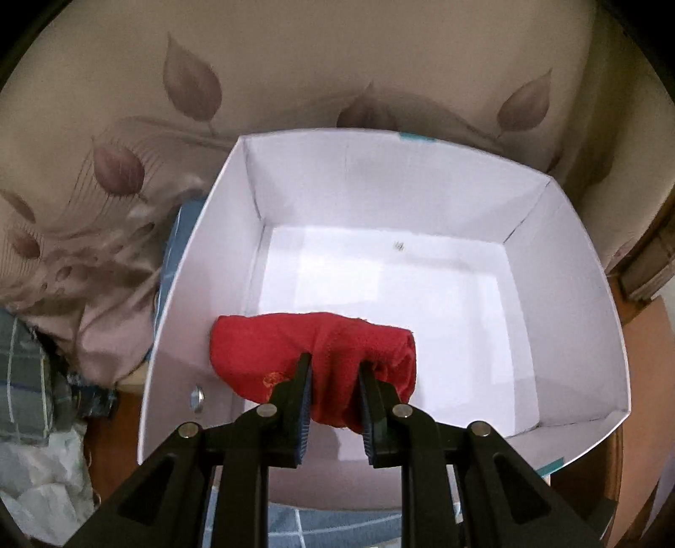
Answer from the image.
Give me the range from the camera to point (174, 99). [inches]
5.7 inches

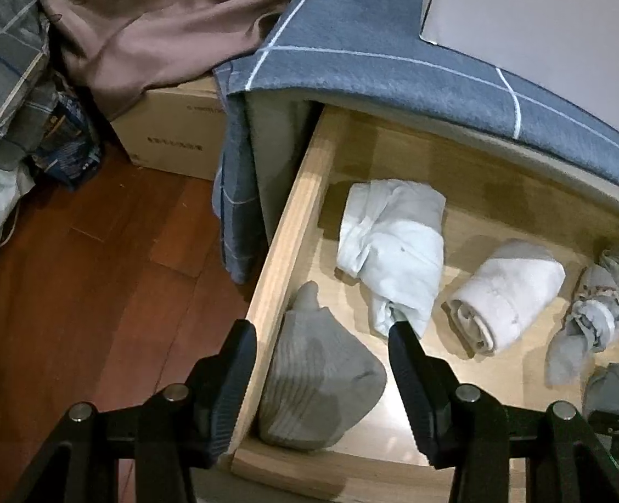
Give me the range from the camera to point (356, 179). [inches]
11.1 inches

